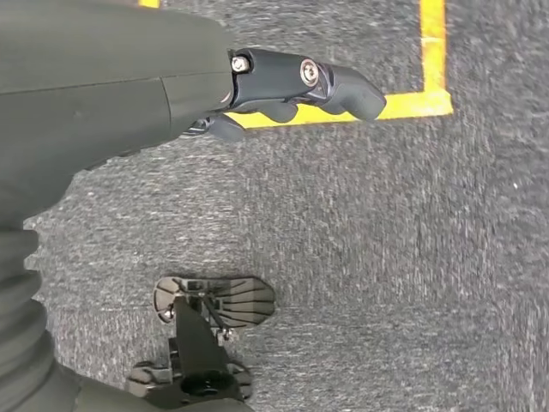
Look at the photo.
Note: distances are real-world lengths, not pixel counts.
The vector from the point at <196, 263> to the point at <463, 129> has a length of 39.4 cm.
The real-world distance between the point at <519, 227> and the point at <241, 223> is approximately 36.1 cm.
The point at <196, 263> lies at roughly 52.6 cm from the camera.
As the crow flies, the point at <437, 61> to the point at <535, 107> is 13.1 cm.
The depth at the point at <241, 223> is 50.7 cm.
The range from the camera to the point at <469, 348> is 49.4 cm.
